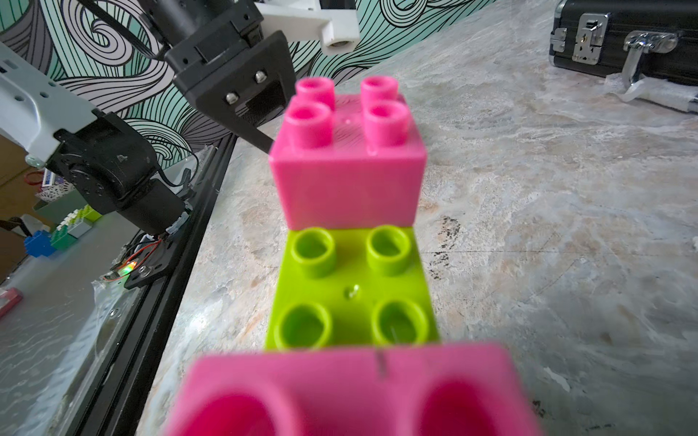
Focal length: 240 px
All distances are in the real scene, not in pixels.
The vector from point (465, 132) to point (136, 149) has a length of 408 millimetres.
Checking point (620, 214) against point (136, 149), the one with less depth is point (620, 214).
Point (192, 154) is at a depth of 654 millimetres.
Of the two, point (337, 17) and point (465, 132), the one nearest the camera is point (337, 17).
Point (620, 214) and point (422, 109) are 245 millimetres apart.
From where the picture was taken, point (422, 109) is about 347 millimetres away.
